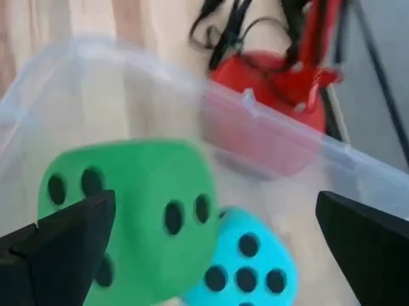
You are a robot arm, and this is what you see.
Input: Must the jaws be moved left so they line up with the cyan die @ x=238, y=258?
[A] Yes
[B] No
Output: [B] No
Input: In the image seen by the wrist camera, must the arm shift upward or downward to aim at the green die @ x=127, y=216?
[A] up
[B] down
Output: [B] down
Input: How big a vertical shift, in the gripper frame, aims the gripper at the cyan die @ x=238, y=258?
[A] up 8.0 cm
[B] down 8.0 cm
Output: [B] down 8.0 cm
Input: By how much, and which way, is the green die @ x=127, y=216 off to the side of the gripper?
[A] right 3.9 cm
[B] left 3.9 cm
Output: [B] left 3.9 cm
